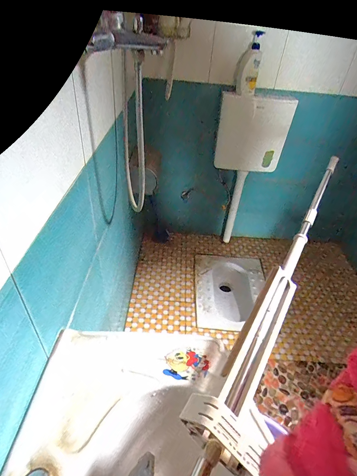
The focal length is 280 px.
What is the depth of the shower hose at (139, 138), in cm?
77.6
